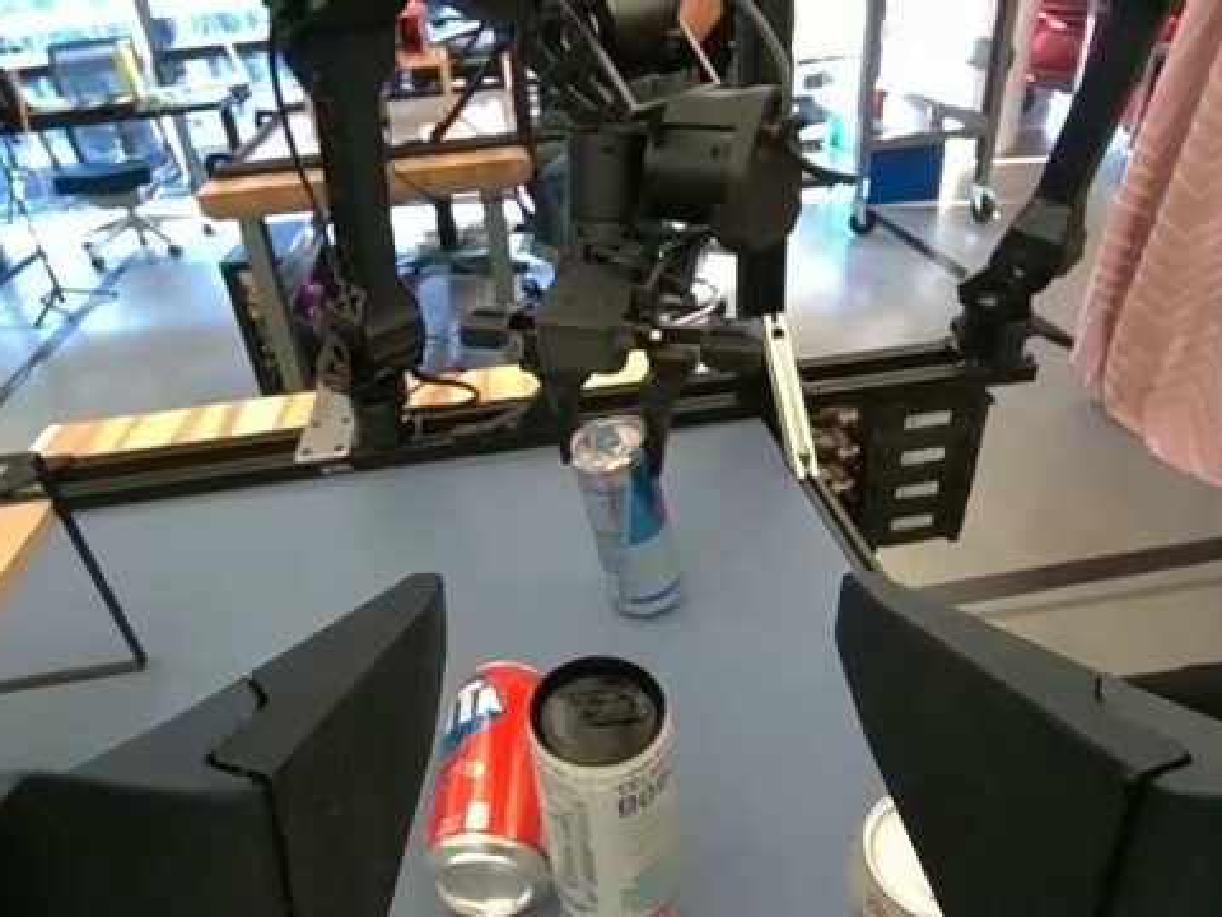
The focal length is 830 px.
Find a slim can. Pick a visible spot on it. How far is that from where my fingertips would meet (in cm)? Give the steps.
Where the fingertips would meet: pixel (642, 609), depth: about 11.0 cm
Slim can: pixel (599, 717), depth: about 31.2 cm
Ahead = object depth - fingertip depth = 31.2 - 11.0 = 20.2 cm
Right of the fingertips: about 0.3 cm
Down from the fingertips: about 7.6 cm
Total distance = sqrt(ahead^2 + right^2 + down^2) = sqrt(20.2^2 + 0.3^2 + 7.6^2) = 21.6 cm
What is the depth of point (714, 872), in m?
0.411
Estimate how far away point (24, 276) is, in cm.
362.0
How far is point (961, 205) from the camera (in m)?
3.528
